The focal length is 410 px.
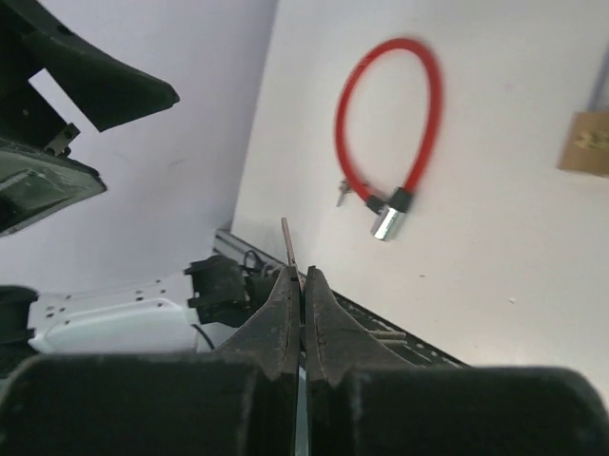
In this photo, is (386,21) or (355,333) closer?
(355,333)

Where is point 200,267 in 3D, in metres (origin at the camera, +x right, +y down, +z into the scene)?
(-0.141, 0.054, 0.558)

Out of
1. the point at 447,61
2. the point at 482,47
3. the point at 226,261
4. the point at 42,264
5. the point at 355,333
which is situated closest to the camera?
the point at 355,333

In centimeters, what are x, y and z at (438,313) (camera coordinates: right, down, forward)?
(13.3, 8.6, 40.6)

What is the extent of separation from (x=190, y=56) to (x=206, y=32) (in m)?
0.056

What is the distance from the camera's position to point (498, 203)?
14.48 inches

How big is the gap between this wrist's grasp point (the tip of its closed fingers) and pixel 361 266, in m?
0.364

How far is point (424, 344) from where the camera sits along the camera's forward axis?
0.415 meters

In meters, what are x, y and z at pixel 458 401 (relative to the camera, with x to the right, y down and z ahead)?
(0.012, 0.013, 0.031)

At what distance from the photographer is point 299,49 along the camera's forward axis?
27.37 inches

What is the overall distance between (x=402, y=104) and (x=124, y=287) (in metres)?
0.421

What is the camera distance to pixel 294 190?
65.6 centimetres

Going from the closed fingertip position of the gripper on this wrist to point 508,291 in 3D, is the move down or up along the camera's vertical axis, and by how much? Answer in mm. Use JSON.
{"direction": "down", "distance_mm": 38}

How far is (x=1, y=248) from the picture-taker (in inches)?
27.31

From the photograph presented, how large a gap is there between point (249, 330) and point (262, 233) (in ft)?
2.102

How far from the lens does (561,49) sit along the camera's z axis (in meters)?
0.337

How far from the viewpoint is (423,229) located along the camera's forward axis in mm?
433

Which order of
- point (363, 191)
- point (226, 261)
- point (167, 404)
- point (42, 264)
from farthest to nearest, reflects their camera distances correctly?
point (42, 264) > point (226, 261) > point (363, 191) > point (167, 404)

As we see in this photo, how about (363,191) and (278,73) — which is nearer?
(363,191)

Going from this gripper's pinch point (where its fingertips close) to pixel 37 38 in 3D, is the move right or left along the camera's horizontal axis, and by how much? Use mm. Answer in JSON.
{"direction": "left", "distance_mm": 164}

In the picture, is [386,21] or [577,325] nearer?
[577,325]

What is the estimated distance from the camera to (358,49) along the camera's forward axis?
1.849ft

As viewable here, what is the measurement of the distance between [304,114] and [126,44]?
13.87 inches

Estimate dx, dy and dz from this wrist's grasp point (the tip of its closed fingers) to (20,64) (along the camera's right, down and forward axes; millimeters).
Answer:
(-175, -118, 103)

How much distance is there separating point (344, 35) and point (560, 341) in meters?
0.483

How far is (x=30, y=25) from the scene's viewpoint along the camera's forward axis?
246mm

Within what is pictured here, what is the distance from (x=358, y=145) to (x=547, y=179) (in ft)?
0.823
